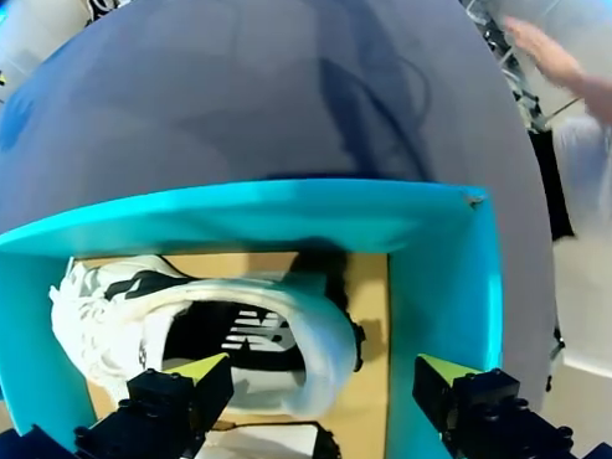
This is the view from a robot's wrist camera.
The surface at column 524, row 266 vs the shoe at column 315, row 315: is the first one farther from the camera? Yes.
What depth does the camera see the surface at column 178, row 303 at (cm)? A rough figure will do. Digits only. 12
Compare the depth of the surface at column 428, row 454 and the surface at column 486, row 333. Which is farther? surface at column 428, row 454
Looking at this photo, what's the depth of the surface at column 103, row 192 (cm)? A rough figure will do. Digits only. 24
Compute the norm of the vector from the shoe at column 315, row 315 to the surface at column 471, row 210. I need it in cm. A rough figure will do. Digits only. 8
